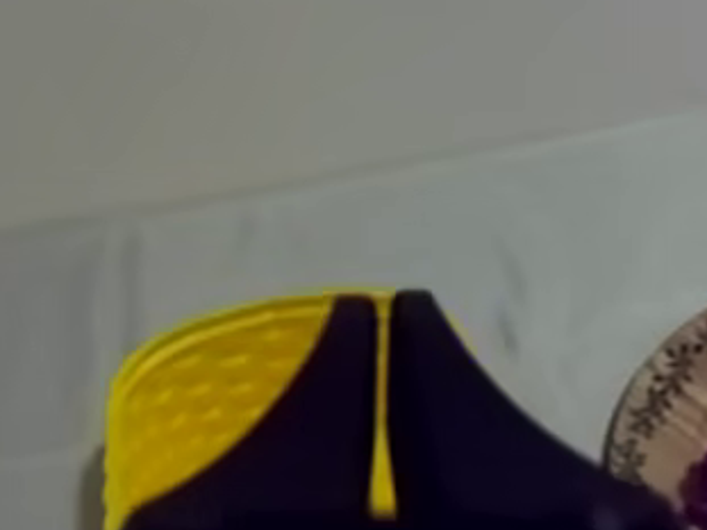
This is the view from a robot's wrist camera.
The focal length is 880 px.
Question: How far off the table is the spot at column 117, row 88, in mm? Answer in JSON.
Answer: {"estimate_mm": 119}

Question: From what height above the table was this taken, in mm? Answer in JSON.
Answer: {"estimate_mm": 473}

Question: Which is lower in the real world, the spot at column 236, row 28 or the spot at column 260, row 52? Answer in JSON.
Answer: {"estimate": "spot at column 260, row 52"}

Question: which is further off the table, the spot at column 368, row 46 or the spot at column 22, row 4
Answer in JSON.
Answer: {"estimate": "spot at column 22, row 4"}

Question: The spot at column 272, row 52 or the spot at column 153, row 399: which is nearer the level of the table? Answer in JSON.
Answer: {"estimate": "spot at column 153, row 399"}

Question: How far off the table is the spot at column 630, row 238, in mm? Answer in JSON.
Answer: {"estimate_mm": 0}

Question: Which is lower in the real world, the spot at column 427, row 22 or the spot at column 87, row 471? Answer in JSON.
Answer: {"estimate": "spot at column 87, row 471"}

